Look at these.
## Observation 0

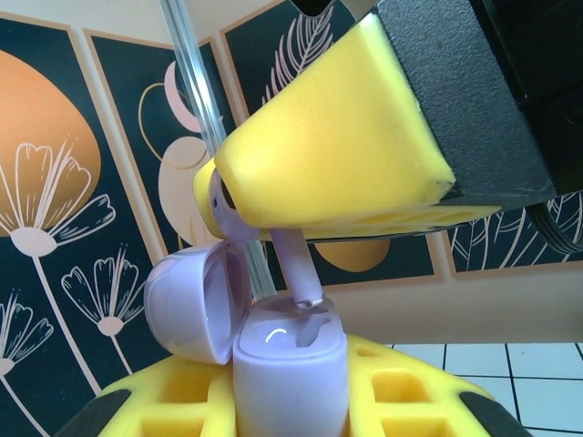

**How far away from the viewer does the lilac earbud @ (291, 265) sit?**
7.2cm

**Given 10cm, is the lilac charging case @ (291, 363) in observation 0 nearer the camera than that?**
Yes

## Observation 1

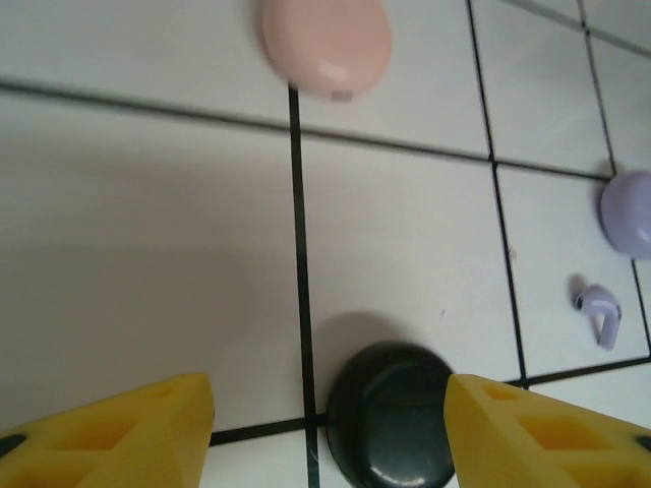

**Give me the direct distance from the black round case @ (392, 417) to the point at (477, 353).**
5.7cm

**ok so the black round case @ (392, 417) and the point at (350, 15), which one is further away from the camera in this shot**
The point at (350, 15)

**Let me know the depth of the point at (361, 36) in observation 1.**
14.8cm

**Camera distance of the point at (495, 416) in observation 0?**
6.4cm

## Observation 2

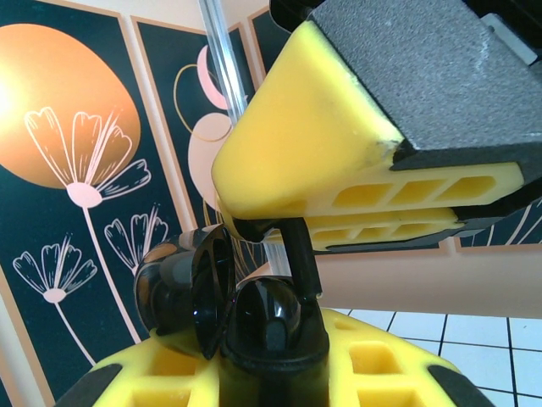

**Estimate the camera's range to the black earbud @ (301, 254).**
7.6cm

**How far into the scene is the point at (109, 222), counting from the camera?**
57.5cm

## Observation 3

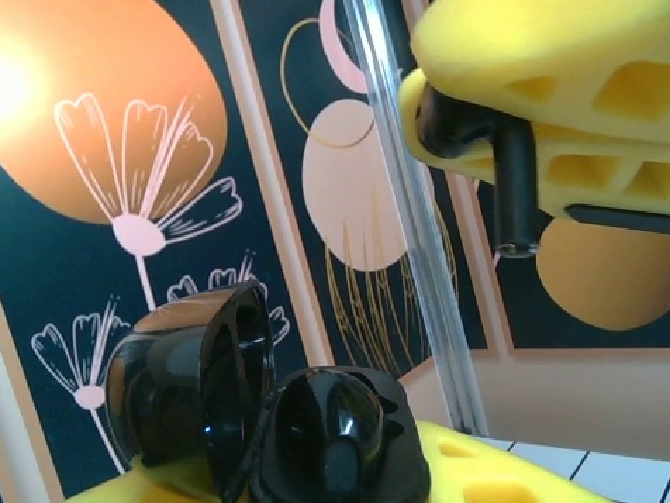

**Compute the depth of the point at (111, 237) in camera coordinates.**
53.7cm

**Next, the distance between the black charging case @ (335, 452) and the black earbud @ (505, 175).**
4.9cm

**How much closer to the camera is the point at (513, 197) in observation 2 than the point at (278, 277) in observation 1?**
4.3cm

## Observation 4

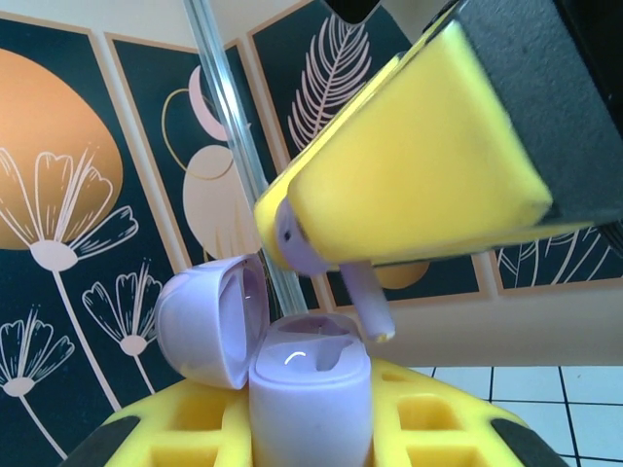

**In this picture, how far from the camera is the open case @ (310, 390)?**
5.5cm

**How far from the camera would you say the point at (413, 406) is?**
7.0cm

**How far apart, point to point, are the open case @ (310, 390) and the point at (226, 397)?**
2.2cm

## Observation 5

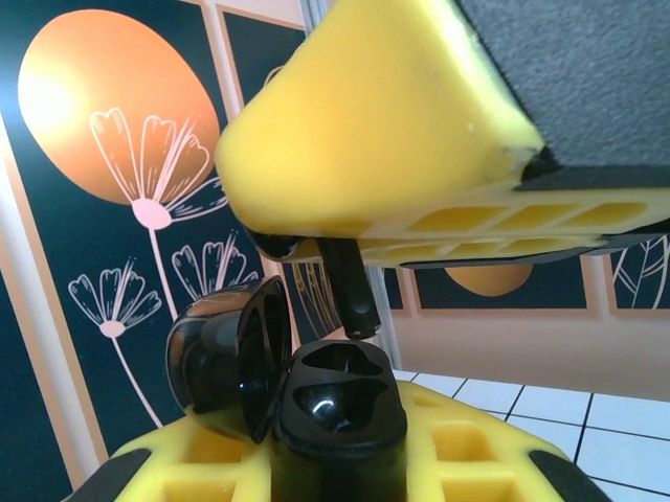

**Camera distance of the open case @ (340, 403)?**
6.9cm

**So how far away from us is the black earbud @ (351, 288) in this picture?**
6.5cm

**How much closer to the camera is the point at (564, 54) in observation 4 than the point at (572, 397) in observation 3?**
72.1cm

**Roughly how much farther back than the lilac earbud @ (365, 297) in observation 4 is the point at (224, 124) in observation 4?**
76.3cm

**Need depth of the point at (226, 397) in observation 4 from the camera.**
6.9cm

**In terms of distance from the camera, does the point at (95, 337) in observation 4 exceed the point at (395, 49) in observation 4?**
No

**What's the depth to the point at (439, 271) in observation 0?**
72.5cm

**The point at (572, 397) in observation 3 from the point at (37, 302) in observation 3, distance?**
68.8cm

